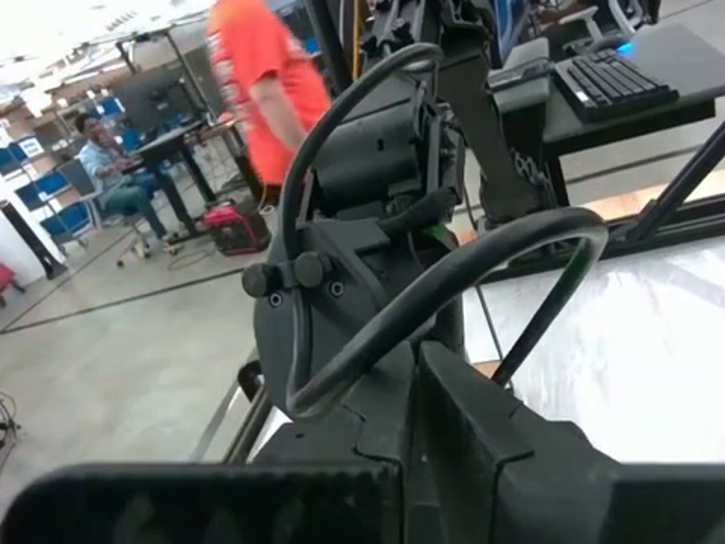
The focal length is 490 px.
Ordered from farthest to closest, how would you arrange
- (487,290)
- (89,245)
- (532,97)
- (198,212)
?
(89,245), (198,212), (532,97), (487,290)

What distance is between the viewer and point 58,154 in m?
5.378

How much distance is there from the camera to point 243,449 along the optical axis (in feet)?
1.986

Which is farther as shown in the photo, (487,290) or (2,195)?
(2,195)

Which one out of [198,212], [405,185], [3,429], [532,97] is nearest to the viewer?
[405,185]

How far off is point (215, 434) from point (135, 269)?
307.7 centimetres

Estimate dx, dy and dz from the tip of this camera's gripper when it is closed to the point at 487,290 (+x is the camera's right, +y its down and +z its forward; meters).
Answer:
(0.167, 0.007, 0.592)

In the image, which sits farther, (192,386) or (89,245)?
(89,245)

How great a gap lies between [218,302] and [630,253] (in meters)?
3.000

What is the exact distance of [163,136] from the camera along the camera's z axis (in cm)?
402.5

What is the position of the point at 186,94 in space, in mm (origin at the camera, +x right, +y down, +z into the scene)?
(-1480, -1493, 4141)

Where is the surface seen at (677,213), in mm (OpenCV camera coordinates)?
(426, -79, 650)

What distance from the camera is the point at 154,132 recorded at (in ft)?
13.220

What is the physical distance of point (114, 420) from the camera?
2.571m

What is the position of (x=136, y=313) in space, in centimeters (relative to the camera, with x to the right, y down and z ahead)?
(-171.6, 31.7, 373.7)

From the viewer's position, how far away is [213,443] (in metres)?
2.084

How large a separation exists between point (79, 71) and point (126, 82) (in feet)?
5.589

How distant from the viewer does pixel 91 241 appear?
5850 millimetres

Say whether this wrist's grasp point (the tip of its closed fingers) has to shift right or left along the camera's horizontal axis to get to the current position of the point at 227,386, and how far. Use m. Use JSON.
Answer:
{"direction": "left", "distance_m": 0.681}

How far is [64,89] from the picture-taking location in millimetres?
5120

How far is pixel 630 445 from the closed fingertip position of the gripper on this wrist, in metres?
0.404

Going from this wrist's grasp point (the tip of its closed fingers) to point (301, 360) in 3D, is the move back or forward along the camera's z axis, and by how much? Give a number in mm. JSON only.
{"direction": "forward", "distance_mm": 71}

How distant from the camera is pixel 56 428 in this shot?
107.37 inches

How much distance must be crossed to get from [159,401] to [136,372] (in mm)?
491

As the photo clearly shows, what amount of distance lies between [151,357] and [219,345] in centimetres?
53.0

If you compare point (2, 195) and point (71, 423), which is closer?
point (71, 423)

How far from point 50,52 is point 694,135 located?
5684 mm
